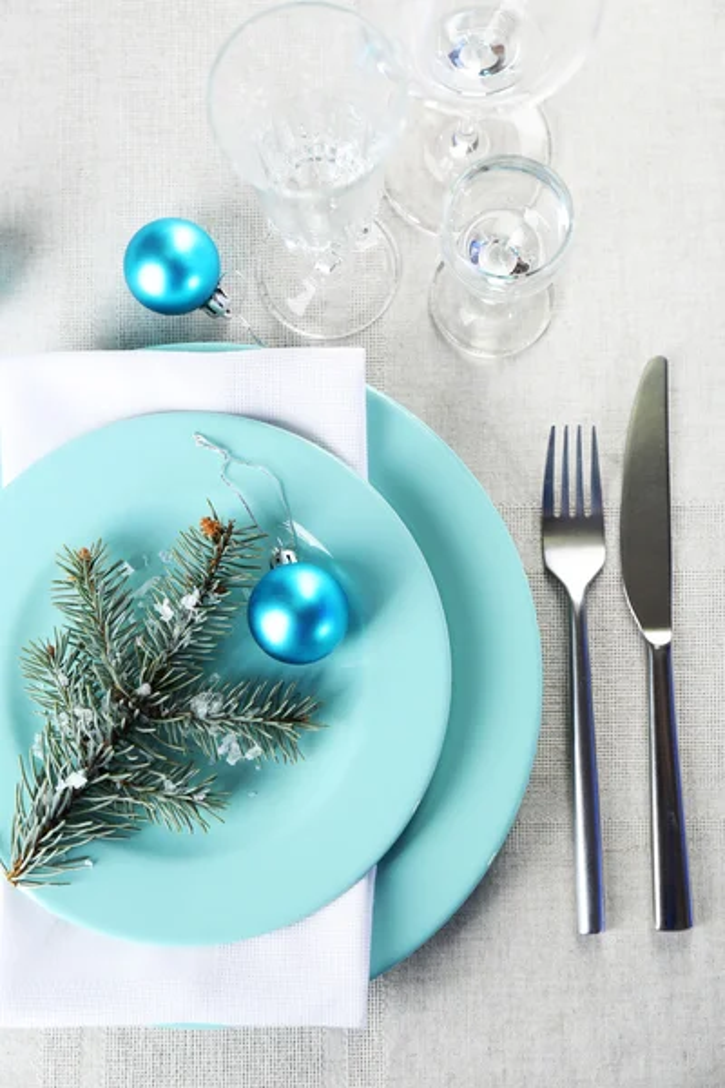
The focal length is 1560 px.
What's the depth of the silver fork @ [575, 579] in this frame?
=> Roughly 640 mm.
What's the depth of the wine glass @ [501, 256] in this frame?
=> Roughly 655 mm.
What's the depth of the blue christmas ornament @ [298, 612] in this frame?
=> Roughly 558 mm.
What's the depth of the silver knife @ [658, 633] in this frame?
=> Roughly 641 mm.
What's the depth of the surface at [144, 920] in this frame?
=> Roughly 583 mm.
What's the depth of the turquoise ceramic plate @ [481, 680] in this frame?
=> Roughly 609 mm.
